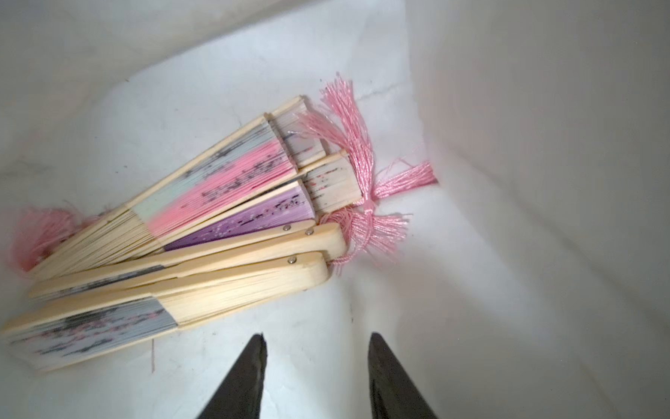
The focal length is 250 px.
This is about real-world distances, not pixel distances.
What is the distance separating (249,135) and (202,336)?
11.2 centimetres

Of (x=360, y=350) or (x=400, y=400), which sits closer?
(x=400, y=400)

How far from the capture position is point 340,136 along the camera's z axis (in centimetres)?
14.3

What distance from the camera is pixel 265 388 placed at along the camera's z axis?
12.3cm

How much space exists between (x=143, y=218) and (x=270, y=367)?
0.357 ft

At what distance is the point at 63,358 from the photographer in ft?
0.465

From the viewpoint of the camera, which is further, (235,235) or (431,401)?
(235,235)

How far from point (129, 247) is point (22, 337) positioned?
0.071 meters

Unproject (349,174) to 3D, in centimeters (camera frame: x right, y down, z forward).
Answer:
(0.8, -1.9, 14.2)

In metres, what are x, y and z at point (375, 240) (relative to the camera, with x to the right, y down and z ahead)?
(0.018, 0.013, 0.116)

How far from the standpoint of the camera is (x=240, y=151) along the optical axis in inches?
5.43

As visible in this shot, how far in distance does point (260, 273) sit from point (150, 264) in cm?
6.7

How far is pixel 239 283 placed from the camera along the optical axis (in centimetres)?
13.7

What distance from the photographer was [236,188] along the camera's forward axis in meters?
0.141

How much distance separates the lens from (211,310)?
0.462 ft

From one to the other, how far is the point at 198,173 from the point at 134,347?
0.108 m

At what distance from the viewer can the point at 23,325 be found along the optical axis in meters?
0.129

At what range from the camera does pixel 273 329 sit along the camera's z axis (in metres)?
0.137

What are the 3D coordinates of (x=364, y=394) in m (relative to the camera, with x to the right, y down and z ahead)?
(0.013, 0.079, 0.117)

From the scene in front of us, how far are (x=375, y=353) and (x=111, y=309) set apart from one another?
0.150 meters

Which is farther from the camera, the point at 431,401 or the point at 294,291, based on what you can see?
the point at 294,291
